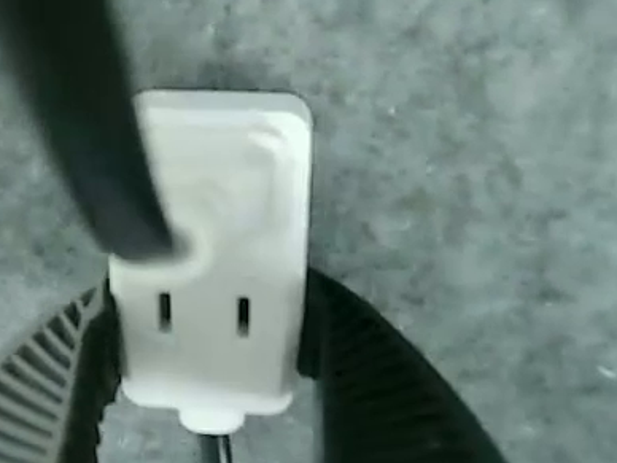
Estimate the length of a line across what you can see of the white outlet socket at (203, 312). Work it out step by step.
True span ~ 5.7 cm
Edges: (194, 431), (220, 92)
Apparent span = sqrt((220 - 194)**2 + (431 - 92)**2) = 340 px
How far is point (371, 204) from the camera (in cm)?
11.8
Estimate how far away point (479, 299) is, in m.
0.124
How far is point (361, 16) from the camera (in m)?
0.106
